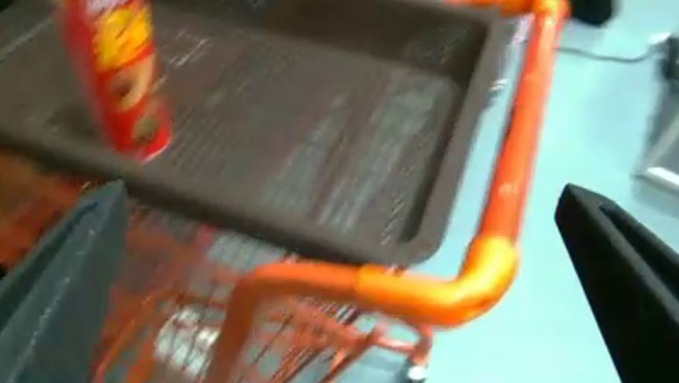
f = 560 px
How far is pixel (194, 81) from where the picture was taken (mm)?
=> About 562 mm.
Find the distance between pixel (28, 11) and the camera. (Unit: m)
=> About 0.602 m.
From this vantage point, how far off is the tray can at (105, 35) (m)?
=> About 0.388 m.
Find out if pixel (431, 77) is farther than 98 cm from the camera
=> No.
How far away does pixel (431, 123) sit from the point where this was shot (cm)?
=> About 55.7 cm.
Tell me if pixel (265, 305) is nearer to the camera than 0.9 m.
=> Yes.
